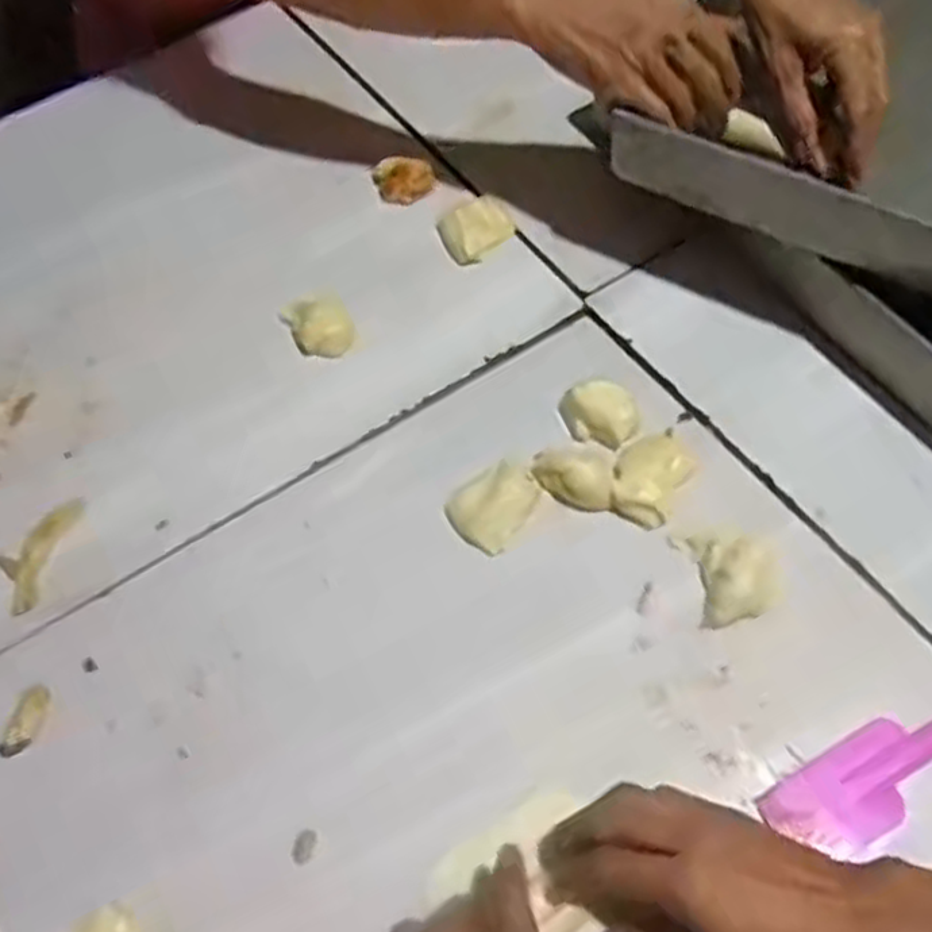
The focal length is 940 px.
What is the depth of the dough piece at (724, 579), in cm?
54.1
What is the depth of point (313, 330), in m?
0.66
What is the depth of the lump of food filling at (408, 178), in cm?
73.6
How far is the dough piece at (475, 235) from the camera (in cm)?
70.0
